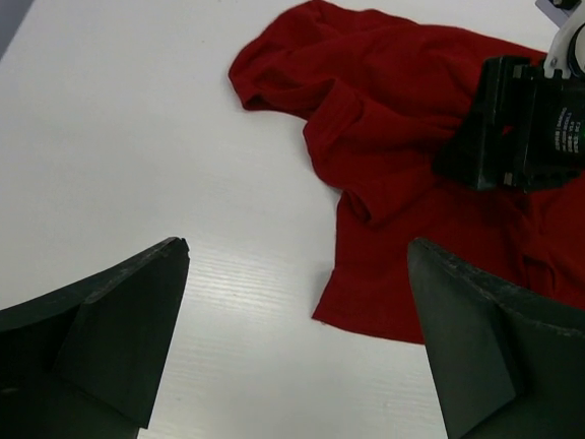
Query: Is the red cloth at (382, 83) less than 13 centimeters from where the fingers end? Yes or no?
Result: No
